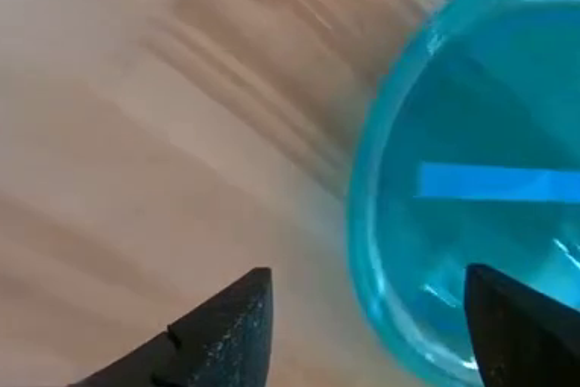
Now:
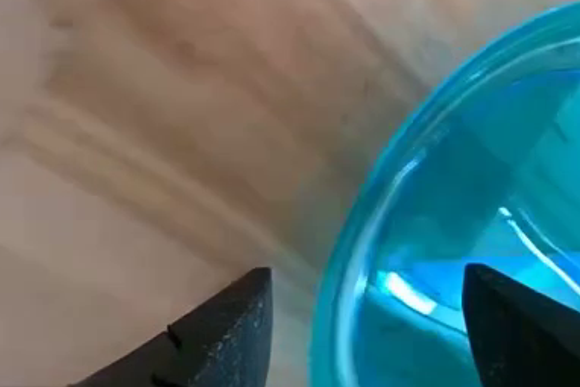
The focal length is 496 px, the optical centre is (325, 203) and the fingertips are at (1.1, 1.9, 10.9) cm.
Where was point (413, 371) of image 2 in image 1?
[439, 269]
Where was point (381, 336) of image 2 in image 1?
[407, 228]
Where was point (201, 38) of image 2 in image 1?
out of view
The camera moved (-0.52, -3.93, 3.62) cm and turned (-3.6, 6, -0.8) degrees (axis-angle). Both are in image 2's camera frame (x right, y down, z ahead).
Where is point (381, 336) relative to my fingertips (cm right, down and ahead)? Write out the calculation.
Same point in image 1: (407, 228)
Lens distortion: small
Corrected for the turn = (407, 228) rotated by (3.6, -6, 0.8) degrees = (354, 197)
Parallax in y = 197 − 336 = -139 px
Pixels from centre = 197 − 203 = -6 px
Depth = (focal length × move down − pixels from centre × move ahead) / parallax = (496 × (-3.93) − (-6) × 3.62) / (-139) = (-1949.28 − (-21.72)) / (-139) = -1927.56 / (-139) = 13.9 cm
Right of the camera = (x − centre x) × depth / focal length = (381 − 325) × 13.9 / 496 = 1.6 cm
Down from the camera = (y − centre y) × depth / focal length = (336 − 203) × 13.9 / 496 = 3.7 cm
From the fingertips = (right, down, depth) − fingertips = (1.6, 3.7, 13.9) − (1.1, 1.9, 10.9) = (0.5, 1.8, 3.0) cm
Between the fingers? no
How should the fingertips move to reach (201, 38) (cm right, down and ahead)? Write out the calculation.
Same point in image 1: out of view, so can't triangulate
Estimated depth ≈ 9.1 cm
Right of the camera = (x − centre x) × depth / focal length = (201 − 325) × 9.1 / 496 = -2.3 cm
Down from the camera = (y − centre y) × depth / focal length = (38 − 203) × 9.1 / 496 = -3.0 cm
From the fingertips = (right, down, depth) − fingertips = (-2.3, -3.0, 9.1) − (1.1, 1.9, 10.9) = (-3.4, -4.9, -1.8) cm
Between the fingers? no
